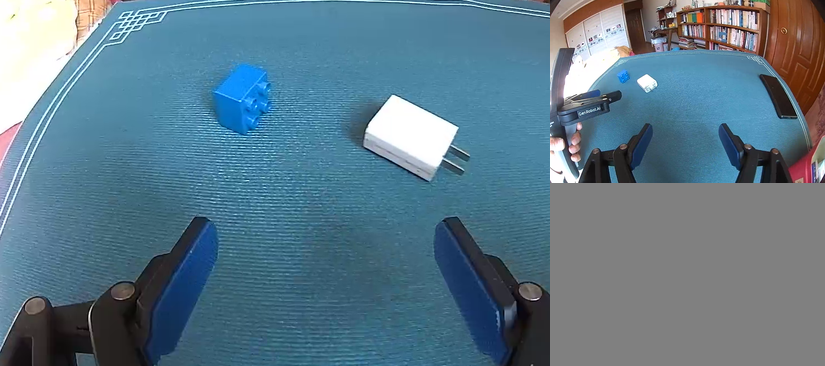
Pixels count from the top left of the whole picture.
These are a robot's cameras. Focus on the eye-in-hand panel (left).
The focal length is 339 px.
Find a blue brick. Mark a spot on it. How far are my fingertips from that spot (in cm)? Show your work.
Where the fingertips would meet: at (323, 220), depth ≈ 13.1 cm
Blue brick: at (242, 98), depth ≈ 19.4 cm
Forward = object depth − fingertip depth = 19.4 − 13.1 = 6.3 cm
Right of the fingertips ≈ -4.7 cm
Down from the fingertips ≈ -5.5 cm
Total distance = √(forward² + right² + down²) = √(6.3² + (-4.7)² + (-5.5)²) = 9.6 cm
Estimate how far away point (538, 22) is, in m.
0.373
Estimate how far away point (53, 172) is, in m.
0.191
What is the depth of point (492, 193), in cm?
18.8
